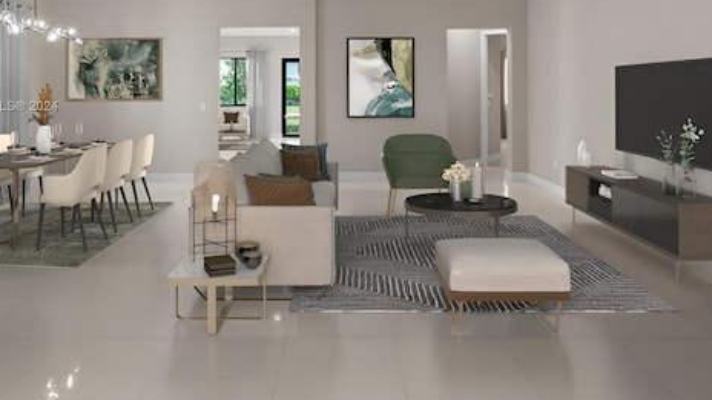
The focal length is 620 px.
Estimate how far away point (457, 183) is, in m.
5.219
